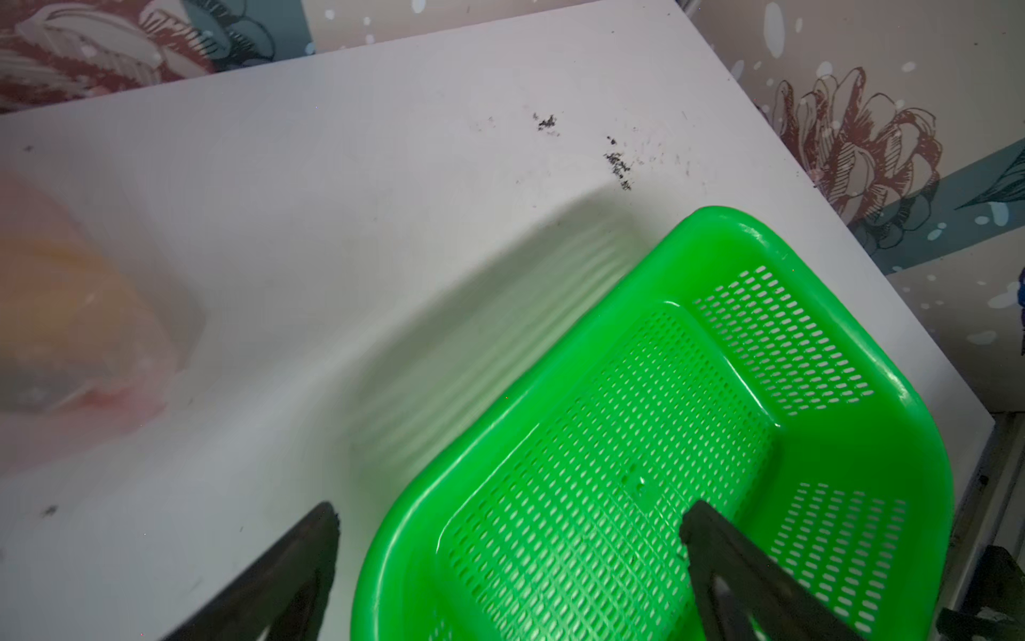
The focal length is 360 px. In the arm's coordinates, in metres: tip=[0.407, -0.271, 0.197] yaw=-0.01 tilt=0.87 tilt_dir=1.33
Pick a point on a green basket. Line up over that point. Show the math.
Green basket: at (717, 388)
Where the gripper would land: (458, 495)
Error right in the picture: about 0.254 m
Error up in the picture: about 0.074 m
Picture right, in the arm's axes = (cos(yaw), sin(yaw)) = (cos(-0.01), sin(-0.01)) = (1.000, -0.010)
Picture up, in the arm's axes = (-sin(yaw), cos(yaw)) = (0.010, 1.000)
Move = error right * picture right + error up * picture up = 0.254 * (1.000, -0.010) + 0.074 * (0.010, 1.000) = (0.255, 0.071) m
Goal = tip + move = (0.407, -0.271) + (0.255, 0.071) = (0.662, -0.200) m
Distance to move = sqrt(0.255^2 + 0.071^2) = 0.265 m
Lined up before the move (within 0.02 m)? 0.265 >= 0.02, so no
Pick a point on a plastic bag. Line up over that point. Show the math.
Plastic bag: at (87, 352)
Where the gripper would land: (458, 495)
Error right in the picture: about -0.187 m
Error up in the picture: about 0.065 m
Picture right, in the arm's axes = (cos(yaw), sin(yaw)) = (cos(-0.01), sin(-0.01)) = (1.000, -0.010)
Picture up, in the arm's axes = (-sin(yaw), cos(yaw)) = (0.010, 1.000)
Move = error right * picture right + error up * picture up = -0.187 * (1.000, -0.010) + 0.065 * (0.010, 1.000) = (-0.186, 0.067) m
Goal = tip + move = (0.407, -0.271) + (-0.186, 0.067) = (0.221, -0.204) m
Distance to move = sqrt((-0.186)^2 + 0.067^2) = 0.198 m
Lined up before the move (within 0.02 m)? 0.198 >= 0.02, so no
